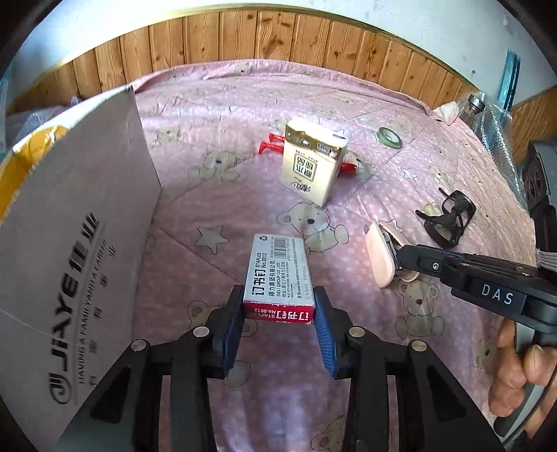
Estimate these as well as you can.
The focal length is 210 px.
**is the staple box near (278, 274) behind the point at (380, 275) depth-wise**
No.

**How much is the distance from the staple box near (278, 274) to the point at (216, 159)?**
18.1 cm.

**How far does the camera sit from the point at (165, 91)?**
36.4 cm.

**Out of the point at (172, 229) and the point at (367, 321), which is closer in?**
The point at (367, 321).

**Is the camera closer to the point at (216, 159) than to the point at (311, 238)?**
No.

